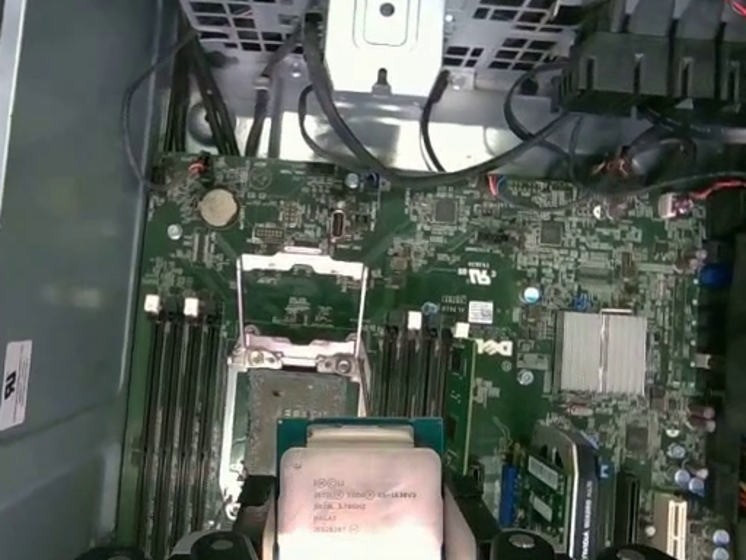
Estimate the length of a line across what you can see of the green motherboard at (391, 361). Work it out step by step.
Real span ≈ 30.1 cm
Opposite edges: (132, 356), (695, 369)
Apparent span = √((695 - 132)² + (369 - 356)²) = 563 px
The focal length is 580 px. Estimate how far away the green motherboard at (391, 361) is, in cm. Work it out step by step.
Distance from the camera = focal length · real span / apparent span = 580 · 30.1 / 563 = 31.0 cm
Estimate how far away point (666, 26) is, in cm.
24.3
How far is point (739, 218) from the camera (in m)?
0.292
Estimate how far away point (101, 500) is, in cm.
29.8
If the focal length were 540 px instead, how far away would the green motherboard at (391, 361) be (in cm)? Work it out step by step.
Distance from the camera = focal length · real span / apparent span = 540 · 30.1 / 563 = 28.9 cm
